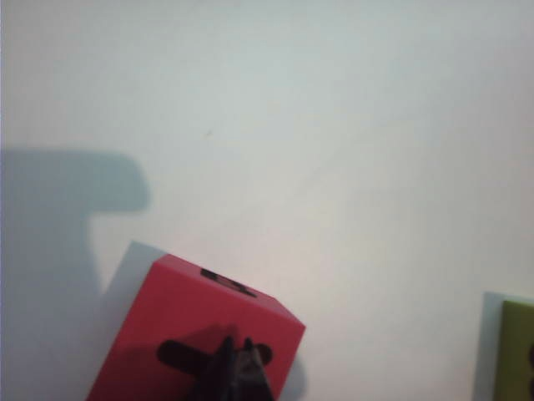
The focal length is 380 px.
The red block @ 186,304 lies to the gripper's left.
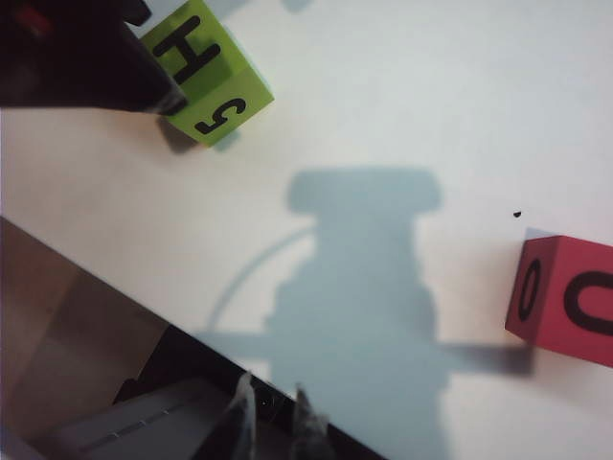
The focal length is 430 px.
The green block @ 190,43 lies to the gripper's left.
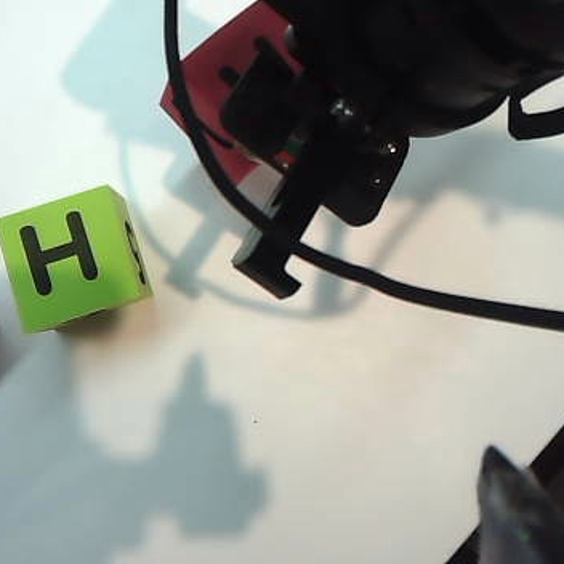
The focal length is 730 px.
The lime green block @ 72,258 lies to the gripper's left.
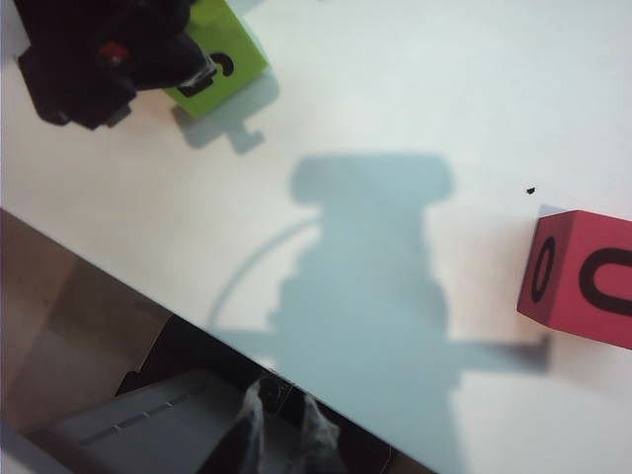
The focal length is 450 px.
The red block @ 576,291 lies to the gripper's right.
